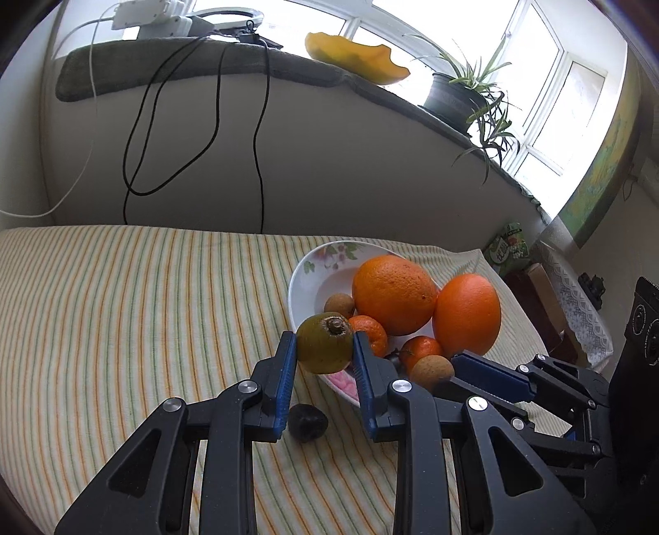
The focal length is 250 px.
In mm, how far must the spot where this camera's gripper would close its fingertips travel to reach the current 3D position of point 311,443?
76

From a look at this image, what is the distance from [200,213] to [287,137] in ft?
0.585

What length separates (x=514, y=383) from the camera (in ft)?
0.338

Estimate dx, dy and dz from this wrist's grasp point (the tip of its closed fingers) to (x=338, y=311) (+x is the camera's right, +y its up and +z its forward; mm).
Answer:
(11, 6, 63)

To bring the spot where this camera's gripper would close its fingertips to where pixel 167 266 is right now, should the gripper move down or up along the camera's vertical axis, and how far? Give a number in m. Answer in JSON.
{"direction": "up", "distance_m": 0.042}

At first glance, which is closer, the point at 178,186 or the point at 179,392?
the point at 179,392

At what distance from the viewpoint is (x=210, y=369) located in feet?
0.488

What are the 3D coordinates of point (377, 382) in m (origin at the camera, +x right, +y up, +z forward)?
(0.018, -0.038, 0.081)

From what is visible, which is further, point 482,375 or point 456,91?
point 456,91

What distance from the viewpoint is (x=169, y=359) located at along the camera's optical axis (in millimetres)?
140

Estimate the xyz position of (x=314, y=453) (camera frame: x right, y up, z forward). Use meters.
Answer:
(-0.007, -0.115, 0.133)

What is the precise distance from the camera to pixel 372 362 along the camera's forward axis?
3.66 inches

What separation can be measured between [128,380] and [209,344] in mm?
66

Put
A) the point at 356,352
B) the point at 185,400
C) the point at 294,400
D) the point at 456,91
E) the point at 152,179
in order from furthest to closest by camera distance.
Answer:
the point at 456,91 > the point at 152,179 > the point at 294,400 > the point at 185,400 > the point at 356,352

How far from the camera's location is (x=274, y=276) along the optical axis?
0.227 meters

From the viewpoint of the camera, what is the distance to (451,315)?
7.08 inches

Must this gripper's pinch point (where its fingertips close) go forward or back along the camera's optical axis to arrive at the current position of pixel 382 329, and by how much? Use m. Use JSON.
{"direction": "forward", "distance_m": 0.047}

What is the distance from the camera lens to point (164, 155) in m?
0.262

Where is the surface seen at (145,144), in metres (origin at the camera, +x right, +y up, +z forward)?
(-0.227, 0.164, 0.230)

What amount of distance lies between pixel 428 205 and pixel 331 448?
52.7 cm

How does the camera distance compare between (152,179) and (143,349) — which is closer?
(143,349)

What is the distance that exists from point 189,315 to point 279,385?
0.124 m

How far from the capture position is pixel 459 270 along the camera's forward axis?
0.363 metres

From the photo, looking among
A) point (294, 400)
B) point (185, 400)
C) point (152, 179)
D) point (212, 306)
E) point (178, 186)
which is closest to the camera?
point (185, 400)

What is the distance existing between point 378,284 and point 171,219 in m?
0.335

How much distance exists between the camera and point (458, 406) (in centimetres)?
6.7

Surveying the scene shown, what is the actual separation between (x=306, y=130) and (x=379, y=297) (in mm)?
273
